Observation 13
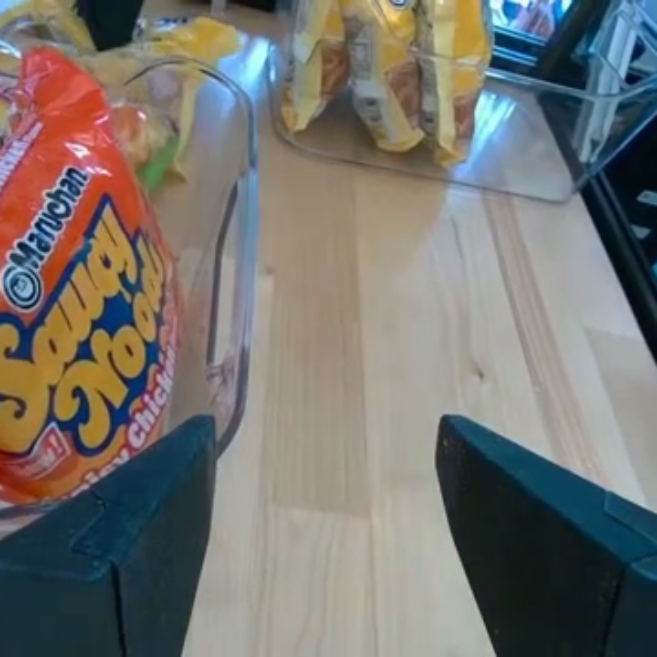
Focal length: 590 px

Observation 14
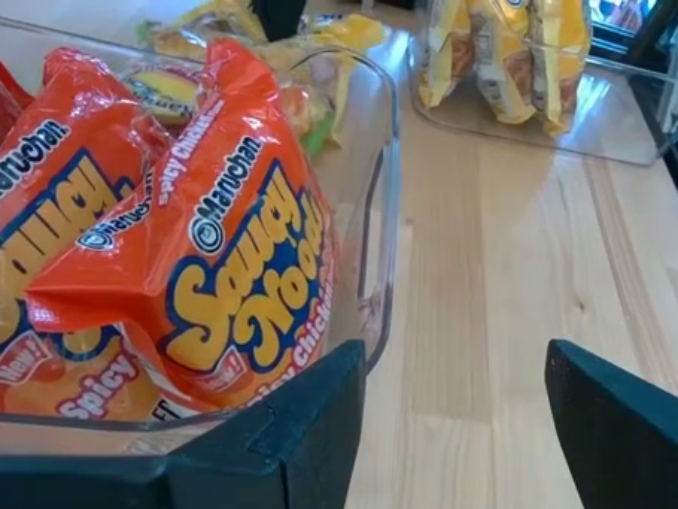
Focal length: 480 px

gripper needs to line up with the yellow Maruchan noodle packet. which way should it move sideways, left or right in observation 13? Right.
